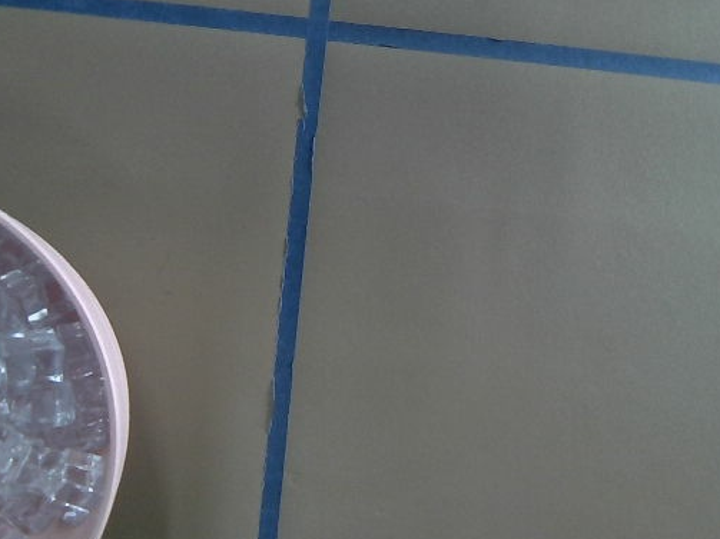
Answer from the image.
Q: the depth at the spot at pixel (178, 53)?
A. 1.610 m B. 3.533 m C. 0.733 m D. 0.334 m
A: D. 0.334 m
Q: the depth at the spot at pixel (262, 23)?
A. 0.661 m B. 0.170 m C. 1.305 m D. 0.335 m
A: D. 0.335 m
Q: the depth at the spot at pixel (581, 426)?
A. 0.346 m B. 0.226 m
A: A. 0.346 m
